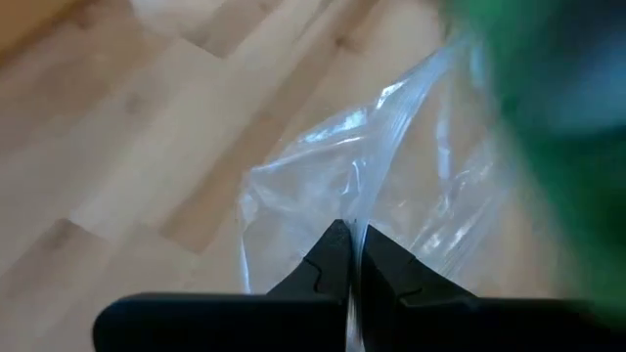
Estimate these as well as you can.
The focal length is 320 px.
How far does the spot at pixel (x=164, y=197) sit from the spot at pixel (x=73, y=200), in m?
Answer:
0.057 metres
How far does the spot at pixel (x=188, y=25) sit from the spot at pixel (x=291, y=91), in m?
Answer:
0.122 metres
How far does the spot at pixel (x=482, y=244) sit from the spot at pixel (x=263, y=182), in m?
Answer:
0.202 metres
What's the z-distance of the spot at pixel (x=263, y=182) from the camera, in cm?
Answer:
25.6 centimetres
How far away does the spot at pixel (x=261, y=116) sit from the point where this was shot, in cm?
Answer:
28.6 centimetres
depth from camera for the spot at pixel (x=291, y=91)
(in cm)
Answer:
30.8 centimetres
